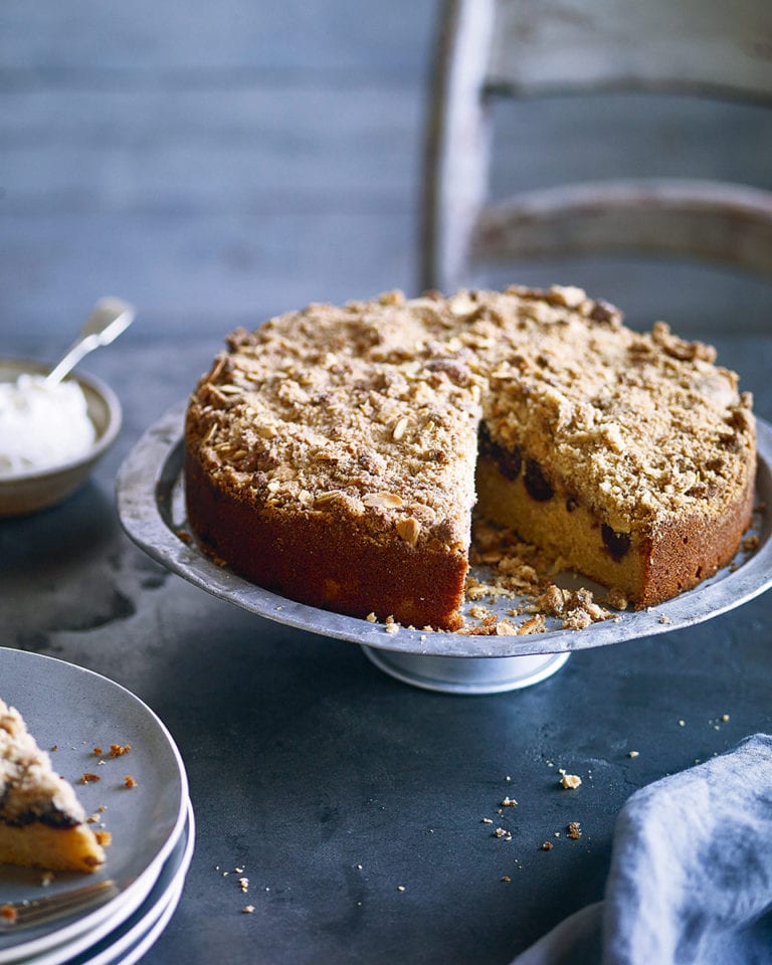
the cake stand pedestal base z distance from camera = 27 in
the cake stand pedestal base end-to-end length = 3 in
